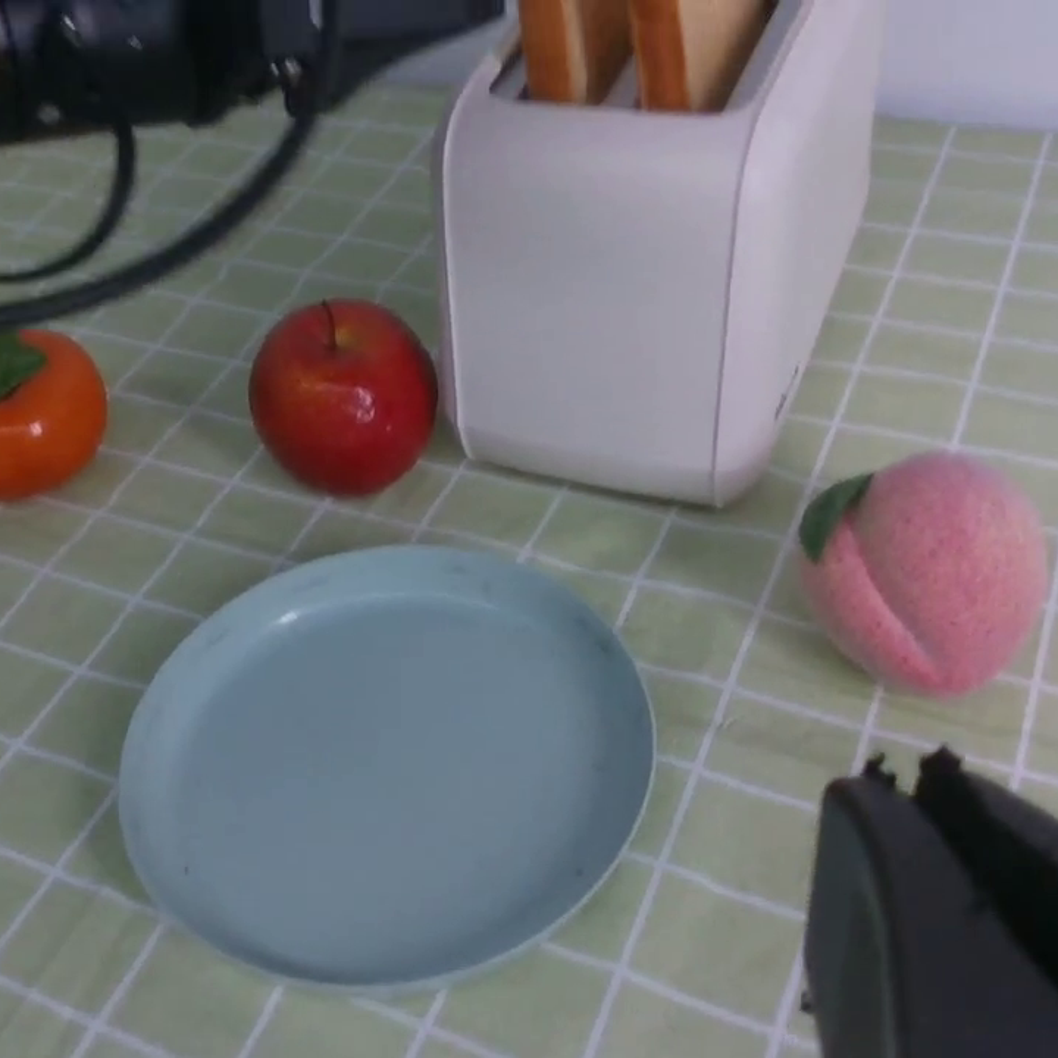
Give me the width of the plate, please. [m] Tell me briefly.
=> roughly 0.185 meters
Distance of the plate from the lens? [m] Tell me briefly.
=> Roughly 0.478 meters.
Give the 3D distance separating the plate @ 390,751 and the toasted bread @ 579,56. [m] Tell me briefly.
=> Close to 0.250 meters.
